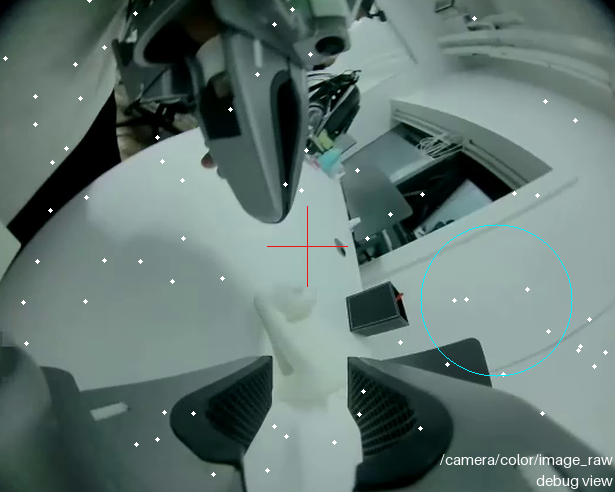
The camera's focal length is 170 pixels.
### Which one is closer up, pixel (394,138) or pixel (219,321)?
pixel (219,321)

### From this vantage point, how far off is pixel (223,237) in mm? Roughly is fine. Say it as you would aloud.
two hundred twenty-seven millimetres

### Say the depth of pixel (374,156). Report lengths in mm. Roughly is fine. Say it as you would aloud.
two thousand eighty-three millimetres

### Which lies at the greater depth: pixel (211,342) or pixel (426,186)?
pixel (426,186)

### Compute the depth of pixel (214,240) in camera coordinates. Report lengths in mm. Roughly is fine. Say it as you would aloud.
two hundred thirteen millimetres

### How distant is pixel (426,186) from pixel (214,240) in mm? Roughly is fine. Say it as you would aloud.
one thousand five hundred ninety millimetres

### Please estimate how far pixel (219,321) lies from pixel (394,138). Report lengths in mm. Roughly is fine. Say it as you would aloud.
two thousand six hundred eighty-two millimetres

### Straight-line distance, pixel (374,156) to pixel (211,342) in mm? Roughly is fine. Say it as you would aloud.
two thousand four hundred ninety-six millimetres

